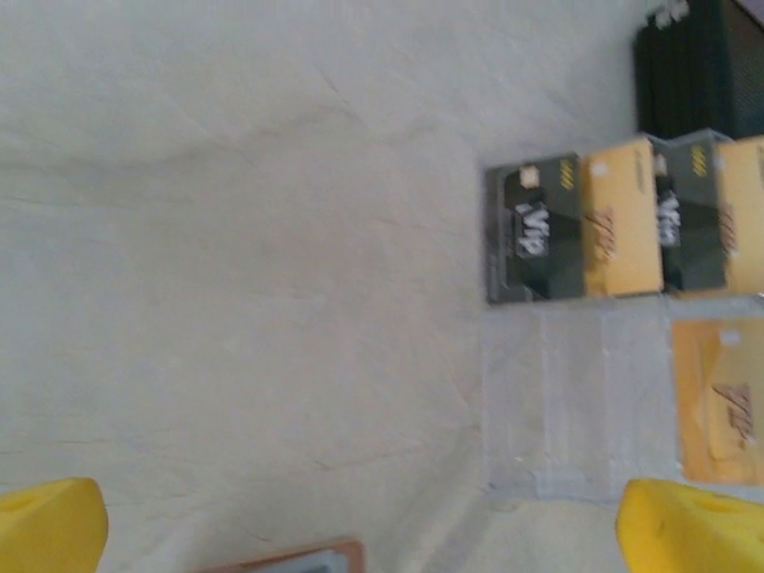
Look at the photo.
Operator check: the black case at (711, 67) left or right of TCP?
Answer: right
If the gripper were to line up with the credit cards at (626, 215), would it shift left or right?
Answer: Right, I think.
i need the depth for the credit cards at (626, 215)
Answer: 28.1 cm from the camera.
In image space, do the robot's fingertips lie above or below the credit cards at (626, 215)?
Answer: In the frame, the robot's fingertips are below the credit cards at (626, 215).
